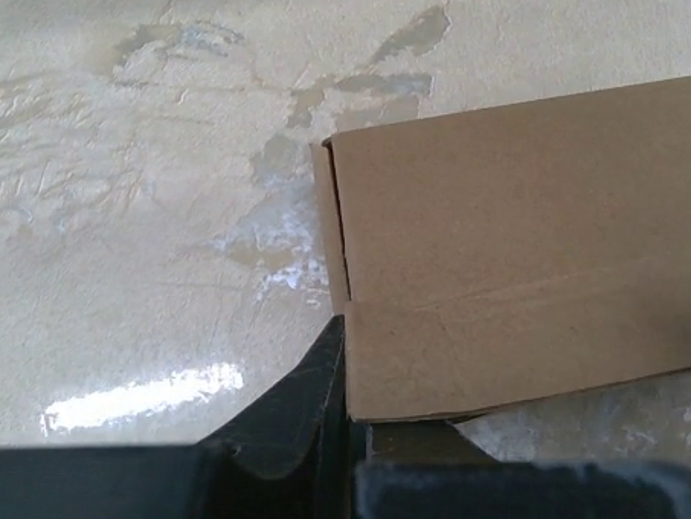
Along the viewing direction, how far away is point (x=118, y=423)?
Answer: I'd estimate 0.18 meters.
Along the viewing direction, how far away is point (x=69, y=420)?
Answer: I'd estimate 0.18 meters.
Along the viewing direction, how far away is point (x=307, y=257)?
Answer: I'd estimate 0.19 meters.
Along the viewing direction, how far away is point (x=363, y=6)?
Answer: I'd estimate 0.21 meters.
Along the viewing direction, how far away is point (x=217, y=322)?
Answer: I'd estimate 0.19 meters.
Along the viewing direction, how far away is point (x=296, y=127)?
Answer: I'd estimate 0.20 meters.
